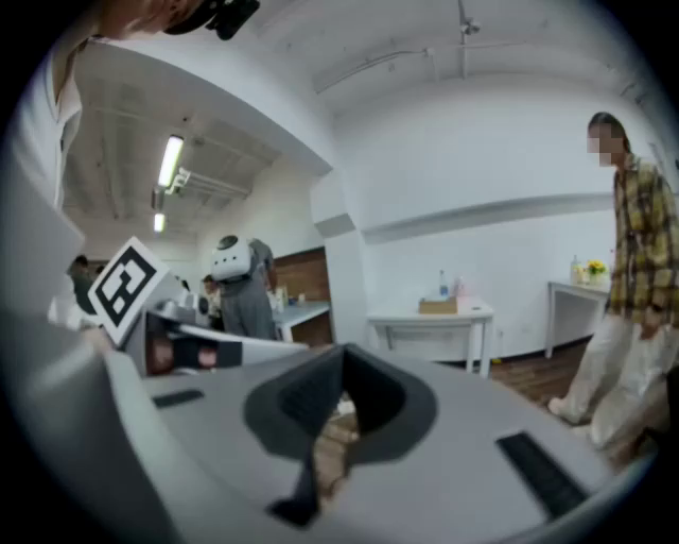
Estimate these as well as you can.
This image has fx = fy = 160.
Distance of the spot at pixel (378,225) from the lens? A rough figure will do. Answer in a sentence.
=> I'd say 5 ft.
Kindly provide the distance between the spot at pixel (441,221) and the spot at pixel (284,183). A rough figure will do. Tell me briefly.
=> 7 ft or so.
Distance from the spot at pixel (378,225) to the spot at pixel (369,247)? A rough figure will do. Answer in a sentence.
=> They're about 1 ft apart.
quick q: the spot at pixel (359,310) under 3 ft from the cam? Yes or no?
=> No.
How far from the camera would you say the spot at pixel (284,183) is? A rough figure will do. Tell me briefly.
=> Estimated at 7 ft.
